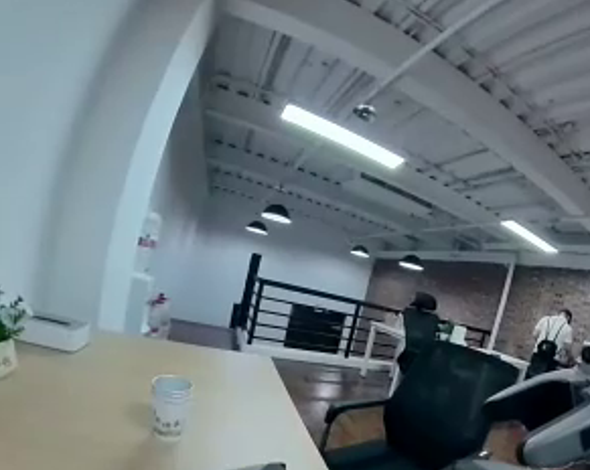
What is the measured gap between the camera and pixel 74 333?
0.762m

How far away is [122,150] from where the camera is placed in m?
1.371

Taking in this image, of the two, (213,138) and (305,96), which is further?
(213,138)

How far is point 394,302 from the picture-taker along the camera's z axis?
486.1cm

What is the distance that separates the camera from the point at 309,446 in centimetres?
52.9

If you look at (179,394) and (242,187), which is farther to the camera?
(242,187)

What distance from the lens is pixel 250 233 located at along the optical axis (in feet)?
17.298

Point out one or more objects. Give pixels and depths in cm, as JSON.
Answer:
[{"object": "cup", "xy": [171, 406], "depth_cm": 46.7}]

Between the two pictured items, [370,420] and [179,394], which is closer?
[179,394]

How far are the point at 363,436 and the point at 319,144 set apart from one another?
124.12 inches

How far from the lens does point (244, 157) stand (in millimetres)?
5019

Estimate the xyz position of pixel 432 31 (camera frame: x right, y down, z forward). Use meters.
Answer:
(0.834, -1.397, 1.794)

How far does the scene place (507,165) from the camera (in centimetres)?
281.6

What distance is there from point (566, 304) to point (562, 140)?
231.9cm

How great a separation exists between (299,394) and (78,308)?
2104mm

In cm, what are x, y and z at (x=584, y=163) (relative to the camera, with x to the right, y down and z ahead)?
(259.0, -82.5, 210.6)

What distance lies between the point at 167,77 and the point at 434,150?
2.759 meters

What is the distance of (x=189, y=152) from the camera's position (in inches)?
152.97
